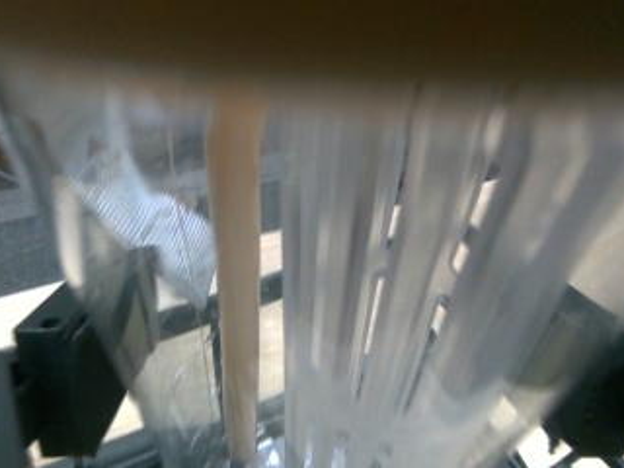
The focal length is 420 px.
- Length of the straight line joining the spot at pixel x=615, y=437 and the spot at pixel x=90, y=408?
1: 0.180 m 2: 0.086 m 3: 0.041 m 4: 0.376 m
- 2
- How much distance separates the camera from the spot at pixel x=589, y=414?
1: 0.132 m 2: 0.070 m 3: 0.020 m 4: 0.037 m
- 2
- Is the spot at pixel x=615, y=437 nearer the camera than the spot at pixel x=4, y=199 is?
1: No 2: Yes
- 2
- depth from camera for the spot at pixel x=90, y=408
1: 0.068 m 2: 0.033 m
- 1
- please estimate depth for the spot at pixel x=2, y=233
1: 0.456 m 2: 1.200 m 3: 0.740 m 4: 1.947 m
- 2
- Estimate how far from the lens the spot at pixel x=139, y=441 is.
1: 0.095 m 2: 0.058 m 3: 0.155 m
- 3
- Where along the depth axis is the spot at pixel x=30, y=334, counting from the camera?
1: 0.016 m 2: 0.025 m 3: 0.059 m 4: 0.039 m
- 3
